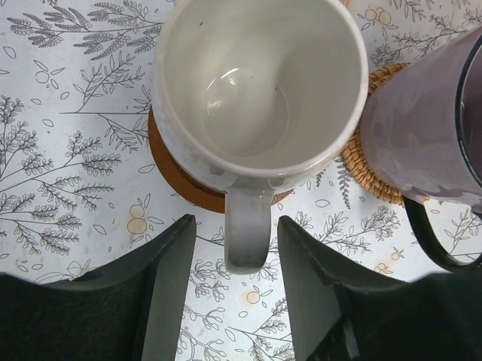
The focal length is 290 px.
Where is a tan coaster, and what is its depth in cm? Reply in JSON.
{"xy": [194, 192], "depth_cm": 18.6}
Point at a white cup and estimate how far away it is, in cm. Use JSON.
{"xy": [261, 79], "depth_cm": 15.7}
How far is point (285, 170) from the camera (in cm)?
10.5
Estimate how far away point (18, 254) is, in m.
0.19
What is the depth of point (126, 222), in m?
0.19
